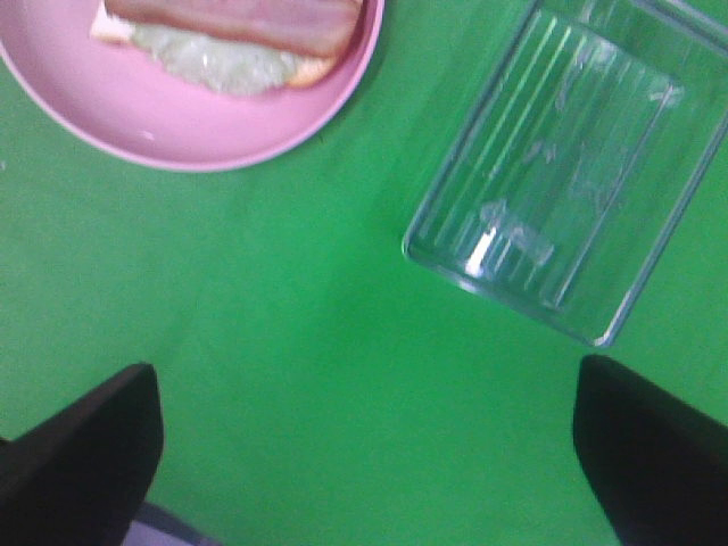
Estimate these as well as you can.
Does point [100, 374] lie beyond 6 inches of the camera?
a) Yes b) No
a) Yes
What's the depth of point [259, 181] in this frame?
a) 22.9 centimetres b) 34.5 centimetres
b) 34.5 centimetres
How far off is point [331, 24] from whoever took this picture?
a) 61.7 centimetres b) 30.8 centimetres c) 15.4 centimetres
b) 30.8 centimetres
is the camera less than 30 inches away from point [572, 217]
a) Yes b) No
a) Yes
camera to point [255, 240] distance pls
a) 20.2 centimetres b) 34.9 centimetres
b) 34.9 centimetres
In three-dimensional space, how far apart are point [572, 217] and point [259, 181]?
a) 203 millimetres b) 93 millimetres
a) 203 millimetres
